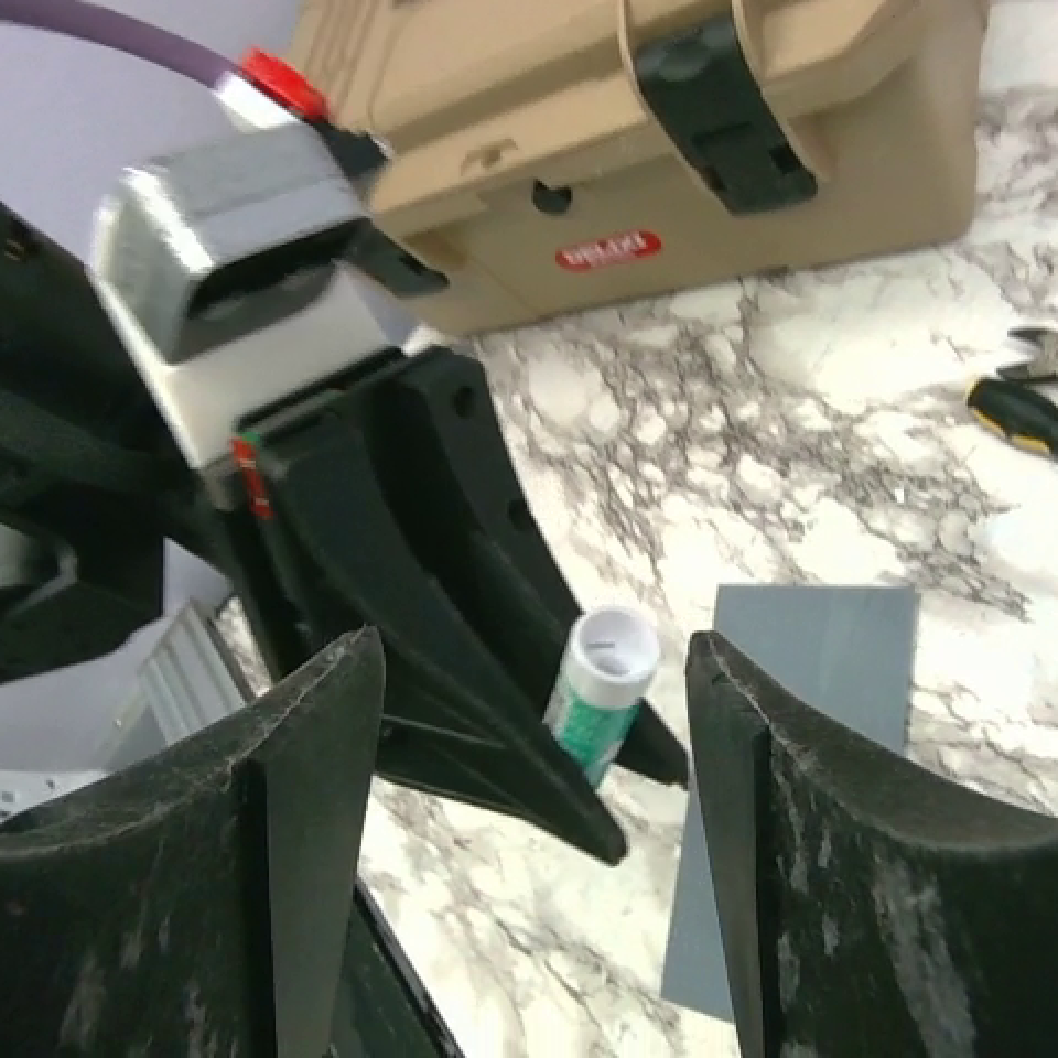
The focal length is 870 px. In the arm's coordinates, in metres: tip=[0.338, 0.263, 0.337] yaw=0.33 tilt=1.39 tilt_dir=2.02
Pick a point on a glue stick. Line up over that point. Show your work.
Glue stick: at (611, 651)
Where the gripper would land: (957, 851)
Error right in the image ≈ -0.007 m
Error up in the image ≈ 0.012 m
Image right, in the arm's axes = (cos(yaw), sin(yaw)) = (cos(0.33), sin(0.33)) = (0.946, 0.324)
Image up, in the arm's axes = (-sin(yaw), cos(yaw)) = (-0.324, 0.946)
Move = error right × image right + error up × image up = -0.007 × (0.946, 0.324) + 0.012 × (-0.324, 0.946) = (-0.011, 0.009) m
Goal = tip + move = (0.338, 0.263) + (-0.011, 0.009) = (0.327, 0.272) m
Distance to move = √((-0.011)² + 0.009²) = 0.014 m
Lined up before moving (within 0.02 m)? 0.014 < 0.02, so yes
